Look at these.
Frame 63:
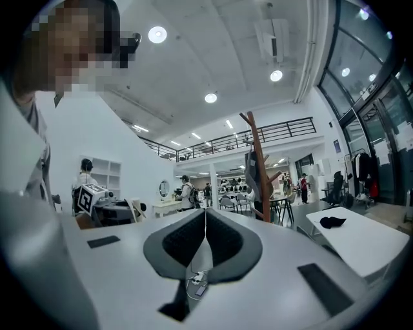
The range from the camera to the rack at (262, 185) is 0.43 m.
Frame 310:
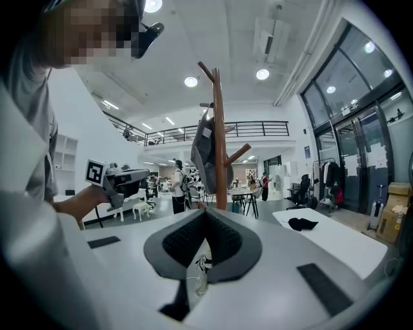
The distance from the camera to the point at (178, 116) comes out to 6.92 m.
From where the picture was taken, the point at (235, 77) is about 3.87 m away.
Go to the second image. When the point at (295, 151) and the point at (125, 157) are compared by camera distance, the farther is the point at (295, 151).
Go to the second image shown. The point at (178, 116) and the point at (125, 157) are 5.53 m apart.
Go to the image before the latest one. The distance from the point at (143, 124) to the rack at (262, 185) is 9.13 m.
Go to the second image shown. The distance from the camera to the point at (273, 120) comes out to 4.12 m.
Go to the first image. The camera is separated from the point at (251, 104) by 4.61 m.
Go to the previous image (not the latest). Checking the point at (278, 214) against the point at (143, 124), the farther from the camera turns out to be the point at (143, 124).
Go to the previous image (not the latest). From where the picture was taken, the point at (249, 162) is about 0.47 m away.
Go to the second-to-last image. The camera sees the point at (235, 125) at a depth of 7.29 m.
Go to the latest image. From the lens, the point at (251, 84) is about 4.15 m away.
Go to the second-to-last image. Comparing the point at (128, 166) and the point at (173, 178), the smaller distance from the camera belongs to the point at (128, 166).
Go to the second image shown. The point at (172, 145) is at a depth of 4.81 m.
